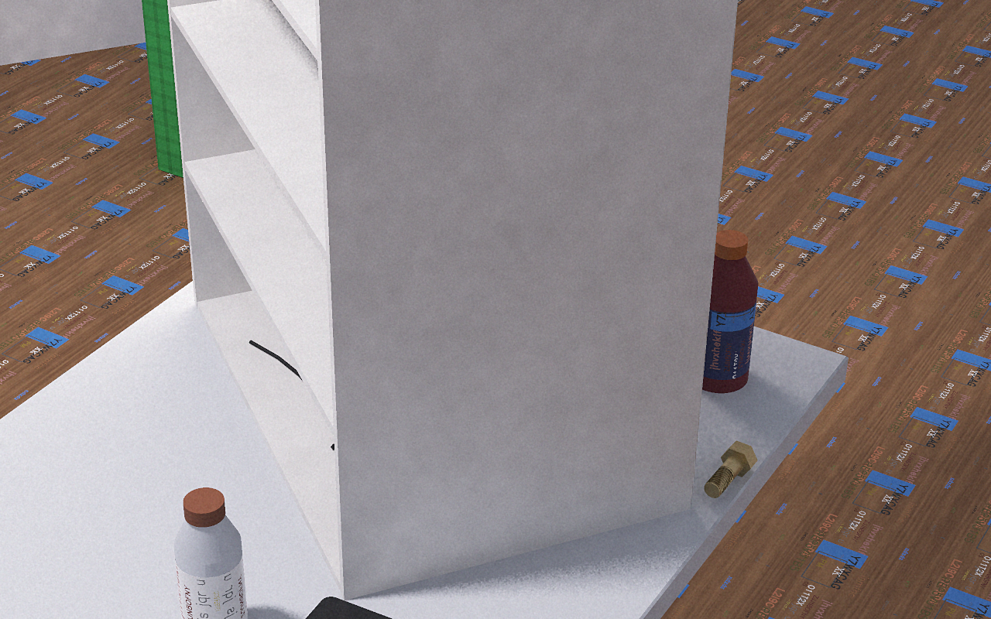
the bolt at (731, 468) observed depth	5 feet
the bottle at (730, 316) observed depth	5 feet
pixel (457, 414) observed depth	5 feet
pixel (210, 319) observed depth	6 feet
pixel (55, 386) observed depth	6 feet
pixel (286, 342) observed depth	5 feet
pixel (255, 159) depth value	6 feet
